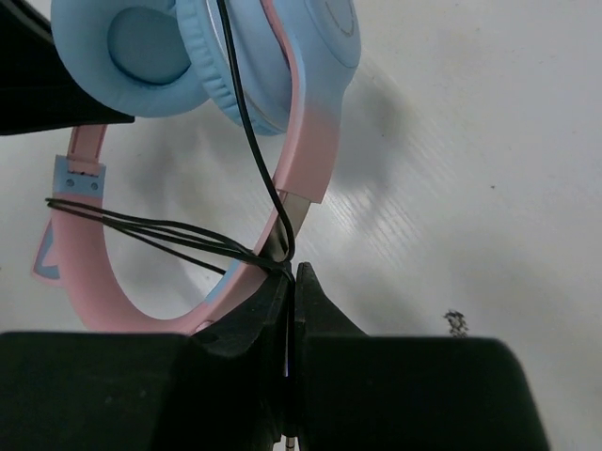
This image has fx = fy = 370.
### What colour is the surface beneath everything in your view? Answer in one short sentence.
The surface is greyish white.

### nearer the camera? the surface at (564, 389) or the headband at pixel (310, 150)
headband at pixel (310, 150)

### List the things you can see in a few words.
Headphones, a black cable, black gripper fingers, a white surface

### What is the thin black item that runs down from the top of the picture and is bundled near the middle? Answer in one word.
Cable

